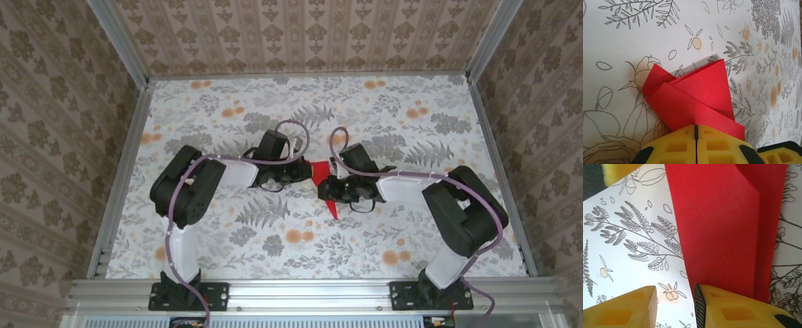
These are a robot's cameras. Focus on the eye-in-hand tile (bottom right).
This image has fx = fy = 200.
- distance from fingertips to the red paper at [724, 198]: 4.9 centimetres.
